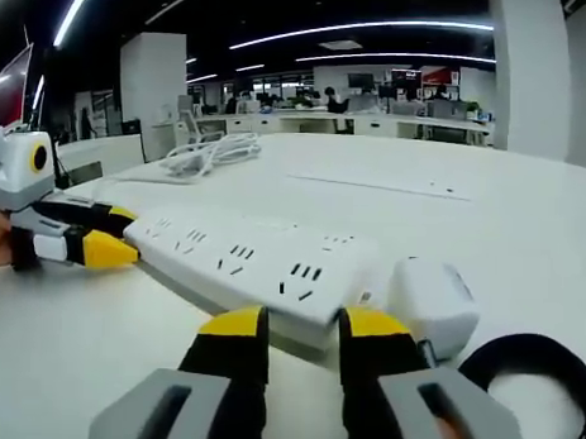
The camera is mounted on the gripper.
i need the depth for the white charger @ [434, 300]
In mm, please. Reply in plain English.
The white charger @ [434, 300] is at a depth of 101 millimeters.

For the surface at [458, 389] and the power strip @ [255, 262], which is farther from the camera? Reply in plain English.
Ranking the surface at [458, 389] and the power strip @ [255, 262] by depth, the farther comes out as the power strip @ [255, 262].

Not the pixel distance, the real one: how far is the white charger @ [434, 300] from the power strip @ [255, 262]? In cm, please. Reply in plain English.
The distance separating the white charger @ [434, 300] and the power strip @ [255, 262] is roughly 9.9 centimeters.

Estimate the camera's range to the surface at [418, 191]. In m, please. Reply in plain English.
Along the camera's viewing axis, the surface at [418, 191] is 0.334 meters out.

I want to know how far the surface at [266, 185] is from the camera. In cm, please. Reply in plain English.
Looking through the camera, the surface at [266, 185] is about 39.2 centimeters away.

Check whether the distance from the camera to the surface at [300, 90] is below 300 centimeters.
no

